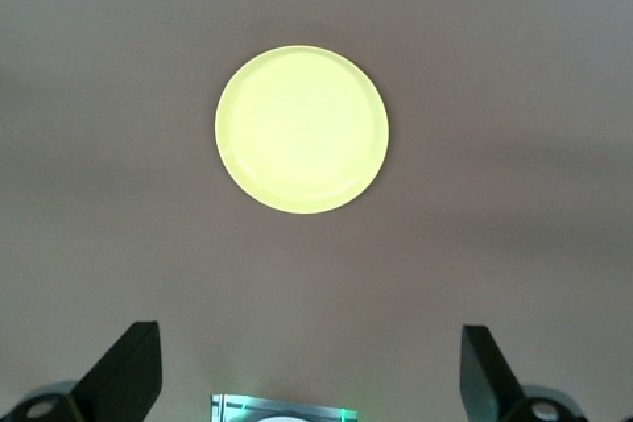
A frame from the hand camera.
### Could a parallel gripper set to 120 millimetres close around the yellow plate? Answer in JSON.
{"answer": false}

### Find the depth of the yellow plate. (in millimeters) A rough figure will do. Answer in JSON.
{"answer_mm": 557}

